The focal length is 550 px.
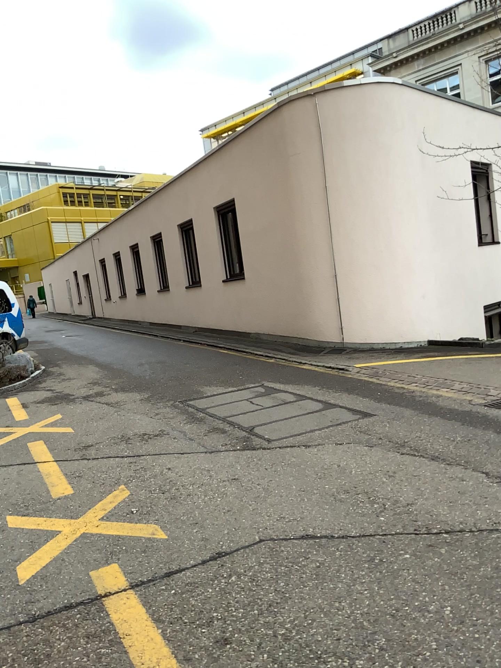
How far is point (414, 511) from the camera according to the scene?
318 centimetres

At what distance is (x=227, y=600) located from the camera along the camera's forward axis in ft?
8.13

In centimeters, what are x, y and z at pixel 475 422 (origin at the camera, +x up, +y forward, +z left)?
(-80, 463, -189)

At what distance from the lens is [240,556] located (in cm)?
285

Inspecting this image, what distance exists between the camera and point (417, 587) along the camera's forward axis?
2.45m

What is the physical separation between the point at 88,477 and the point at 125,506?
749 mm

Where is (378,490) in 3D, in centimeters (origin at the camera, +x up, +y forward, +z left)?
(-104, 351, -82)

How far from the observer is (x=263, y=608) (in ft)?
7.88

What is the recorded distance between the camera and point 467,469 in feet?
12.1

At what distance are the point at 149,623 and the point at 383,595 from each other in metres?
1.02

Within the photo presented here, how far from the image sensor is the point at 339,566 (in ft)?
8.77

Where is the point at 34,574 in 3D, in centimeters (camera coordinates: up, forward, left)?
(-126, 283, 110)

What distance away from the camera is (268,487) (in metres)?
3.72

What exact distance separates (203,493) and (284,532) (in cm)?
82

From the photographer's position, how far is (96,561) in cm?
296
